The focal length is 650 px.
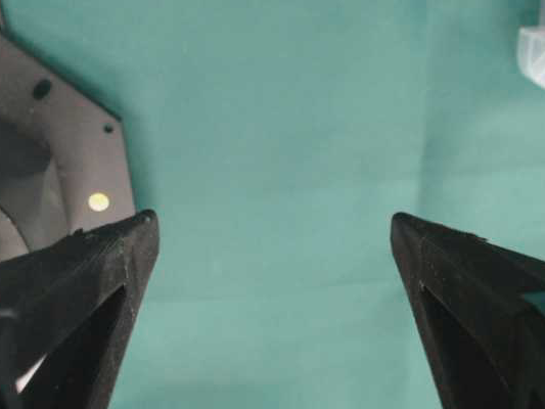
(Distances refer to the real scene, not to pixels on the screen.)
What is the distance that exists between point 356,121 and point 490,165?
95mm

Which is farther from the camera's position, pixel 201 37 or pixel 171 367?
pixel 171 367

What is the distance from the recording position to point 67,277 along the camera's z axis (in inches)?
4.43

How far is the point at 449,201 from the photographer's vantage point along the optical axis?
42.5 cm

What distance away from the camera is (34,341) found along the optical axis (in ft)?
0.327

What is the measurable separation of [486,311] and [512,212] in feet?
1.155

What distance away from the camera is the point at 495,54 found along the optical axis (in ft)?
1.256

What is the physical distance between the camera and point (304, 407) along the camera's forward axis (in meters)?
0.494

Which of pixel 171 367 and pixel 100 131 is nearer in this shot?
pixel 100 131

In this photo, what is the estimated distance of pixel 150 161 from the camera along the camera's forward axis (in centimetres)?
38.7

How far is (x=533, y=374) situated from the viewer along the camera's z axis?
0.298 ft

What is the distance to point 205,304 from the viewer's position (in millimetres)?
439

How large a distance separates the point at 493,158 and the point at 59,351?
341mm

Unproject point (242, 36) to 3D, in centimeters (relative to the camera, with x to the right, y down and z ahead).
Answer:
(-1.6, -9.3, 36.0)

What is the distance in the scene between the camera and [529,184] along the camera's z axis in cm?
42.6

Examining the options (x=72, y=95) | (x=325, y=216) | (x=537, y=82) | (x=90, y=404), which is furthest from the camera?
(x=325, y=216)

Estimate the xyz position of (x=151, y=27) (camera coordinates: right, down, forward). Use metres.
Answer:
(-0.065, -0.096, 0.351)

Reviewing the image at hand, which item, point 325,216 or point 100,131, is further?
point 325,216

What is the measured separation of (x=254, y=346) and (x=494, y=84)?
0.237 metres

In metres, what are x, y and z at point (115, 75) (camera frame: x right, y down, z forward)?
(-0.088, -0.072, 0.361)

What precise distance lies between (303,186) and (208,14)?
4.72 inches

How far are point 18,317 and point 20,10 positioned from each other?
0.287 metres

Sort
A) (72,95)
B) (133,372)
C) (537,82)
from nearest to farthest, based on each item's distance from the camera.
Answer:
1. (72,95)
2. (537,82)
3. (133,372)
